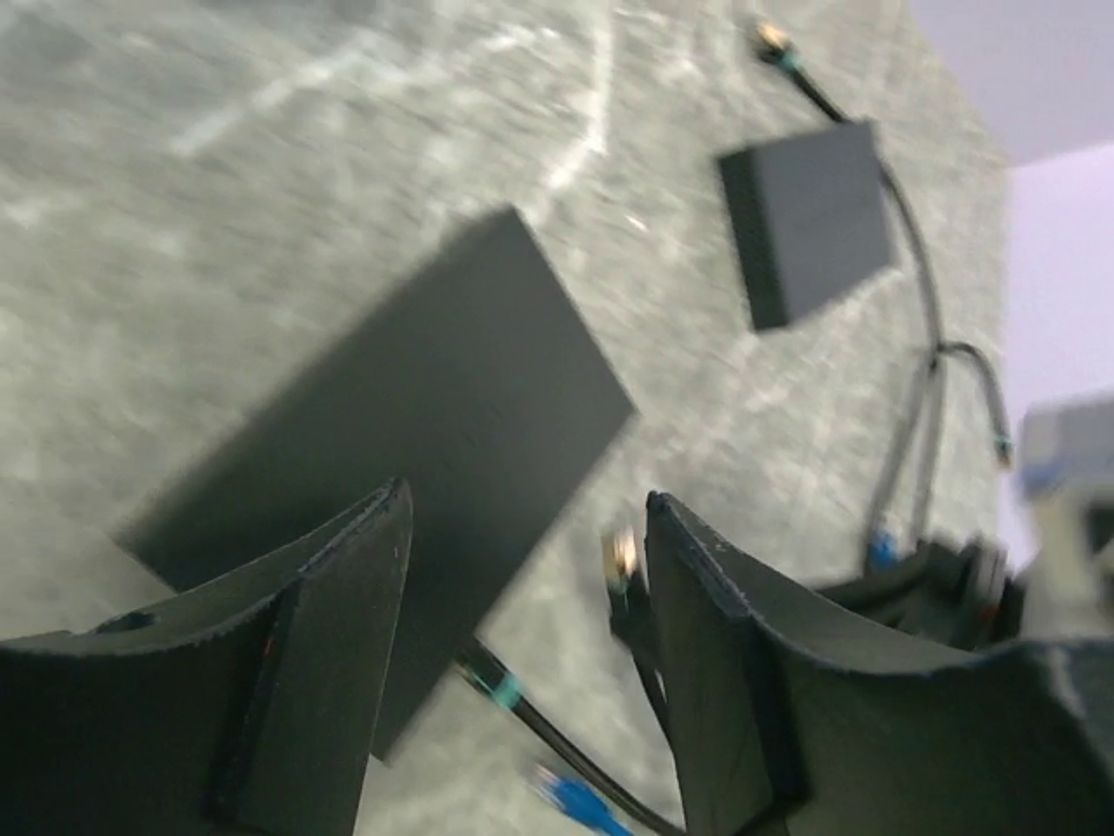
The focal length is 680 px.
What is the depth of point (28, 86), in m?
0.17
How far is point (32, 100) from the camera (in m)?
0.17
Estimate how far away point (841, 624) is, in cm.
7.9
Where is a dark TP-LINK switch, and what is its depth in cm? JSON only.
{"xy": [803, 195], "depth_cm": 37.8}
